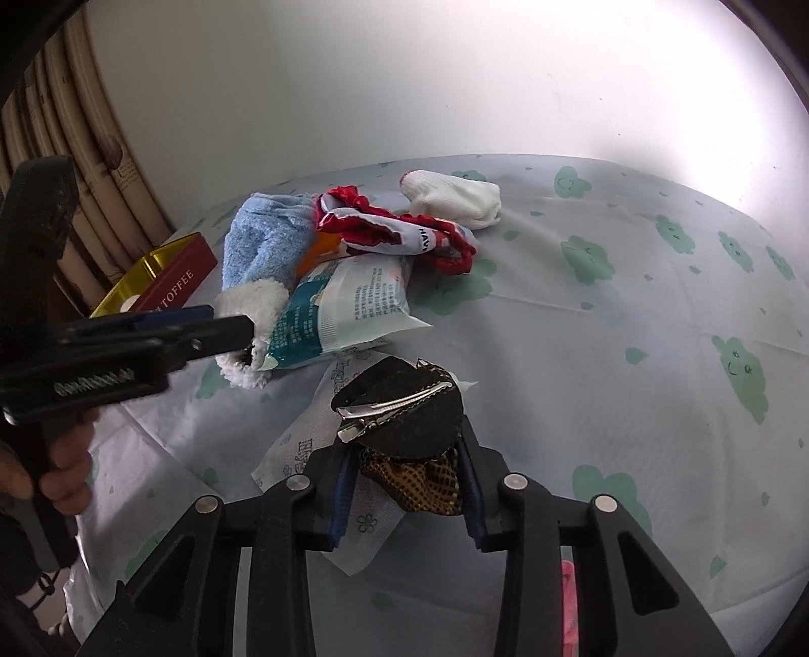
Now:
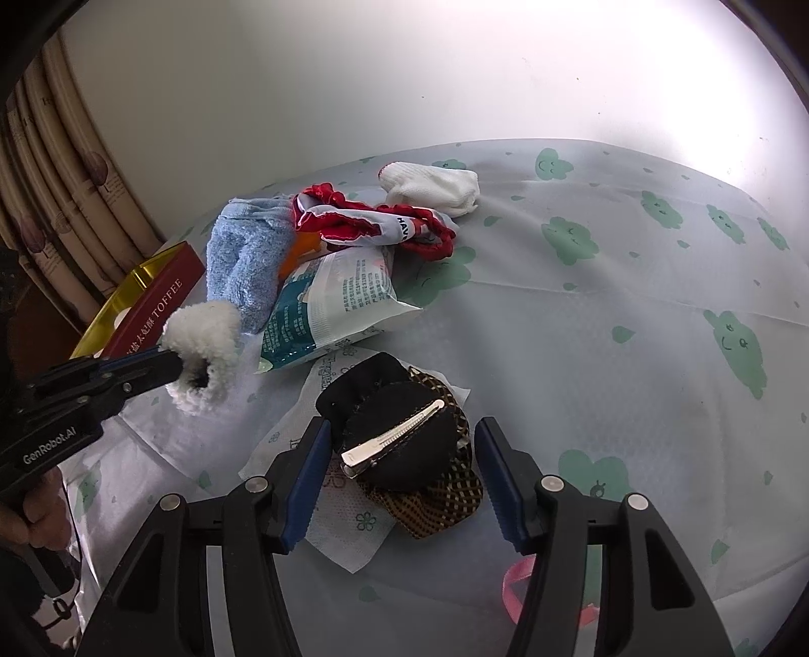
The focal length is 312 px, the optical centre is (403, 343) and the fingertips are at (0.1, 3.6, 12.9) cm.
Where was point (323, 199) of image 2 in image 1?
[347, 202]
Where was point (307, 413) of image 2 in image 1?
[322, 416]
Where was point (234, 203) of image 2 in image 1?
[256, 197]
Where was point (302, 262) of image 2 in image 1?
[320, 262]
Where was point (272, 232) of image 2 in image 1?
[293, 230]
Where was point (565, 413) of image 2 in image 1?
[578, 429]
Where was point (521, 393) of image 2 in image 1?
[536, 409]
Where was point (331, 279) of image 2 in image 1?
[346, 284]
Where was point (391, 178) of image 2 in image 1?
[414, 186]
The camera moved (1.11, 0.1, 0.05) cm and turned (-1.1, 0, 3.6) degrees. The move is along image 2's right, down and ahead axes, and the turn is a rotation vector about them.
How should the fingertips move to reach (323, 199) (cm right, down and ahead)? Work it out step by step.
Same point in image 1: (347, 202)
Lens distortion: too large to triangulate
Depth ~ 20.6 cm
Right of the camera ~ -5.8 cm
Down from the camera ~ -10.6 cm
Offset = (right, down, depth) - fingertips = (-5.8, -10.6, 20.6) - (0.1, 3.6, 12.9) = (-5.9, -14.2, 7.7) cm
Between the fingers? no
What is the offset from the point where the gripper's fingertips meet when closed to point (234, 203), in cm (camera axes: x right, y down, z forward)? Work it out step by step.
Same point in image 1: (256, 197)
Lens distortion: too large to triangulate
Depth ~ 20.5 cm
Right of the camera ~ -13.5 cm
Down from the camera ~ -11.3 cm
Offset = (right, down, depth) - fingertips = (-13.5, -11.3, 20.5) - (0.1, 3.6, 12.9) = (-13.6, -14.9, 7.6) cm
Between the fingers? no
